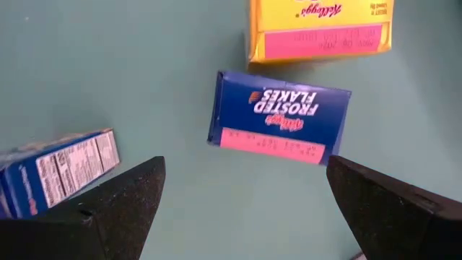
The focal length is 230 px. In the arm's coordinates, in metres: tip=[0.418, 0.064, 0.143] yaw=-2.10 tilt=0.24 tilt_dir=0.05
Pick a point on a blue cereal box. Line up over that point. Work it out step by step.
Blue cereal box: at (278, 118)
Going straight down, the gripper lands at: (253, 158)
Error right in the image ≈ 0.013 m
Error up in the image ≈ 0.023 m
Image right, in the arm's axes = (cos(yaw), sin(yaw)) = (cos(-2.10), sin(-2.10)) = (-0.505, -0.863)
Image up, in the arm's axes = (-sin(yaw), cos(yaw)) = (0.863, -0.505)
Move = error right × image right + error up × image up = 0.013 × (-0.505, -0.863) + 0.023 × (0.863, -0.505) = (0.013, -0.023) m
New position = tip + move = (0.418, 0.064) + (0.013, -0.023) = (0.431, 0.041) m
Length of the move = √(0.013² + (-0.023)²) = 0.026 m
Lined up to begin with (within 0.02 m)? 0.026 ≥ 0.02, so no
